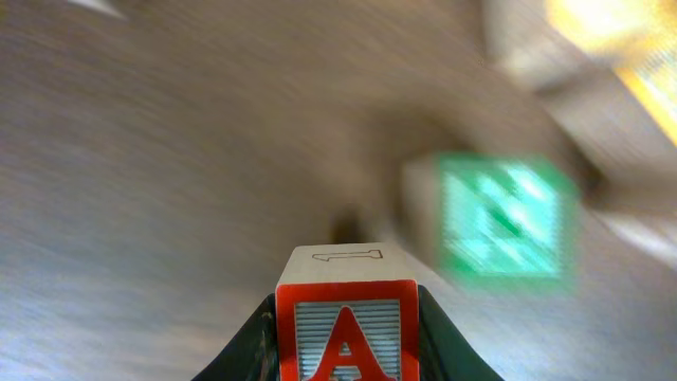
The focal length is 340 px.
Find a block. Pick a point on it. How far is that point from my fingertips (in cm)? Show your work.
Where the fingertips would meet: at (335, 312), depth ~ 9.5 cm
Block: at (346, 292), depth ~ 7.2 cm
Ahead = object depth - fingertip depth = 7.2 - 9.5 = -2.3 cm
Right of the fingertips ~ 0.2 cm
Down from the fingertips ~ -1.2 cm
Total distance = sqrt(ahead**2 + right**2 + down**2) = sqrt((-2.3)**2 + 0.2**2 + (-1.2)**2) = 2.6 cm
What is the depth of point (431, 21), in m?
0.124
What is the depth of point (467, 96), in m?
0.123
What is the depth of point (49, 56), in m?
0.118
